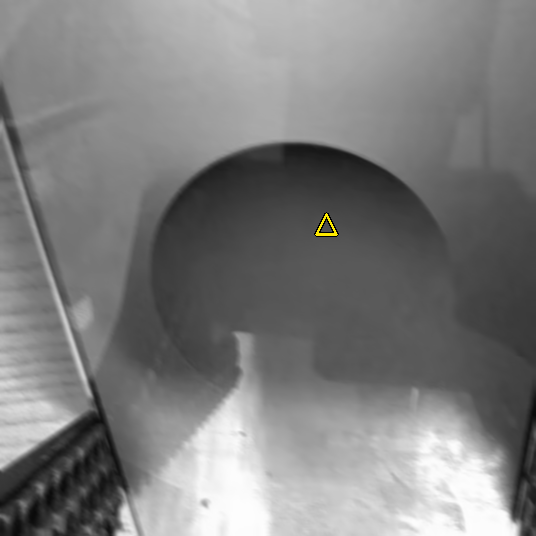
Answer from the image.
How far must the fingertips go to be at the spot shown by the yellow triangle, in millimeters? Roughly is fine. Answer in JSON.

{"value_mm": 48}

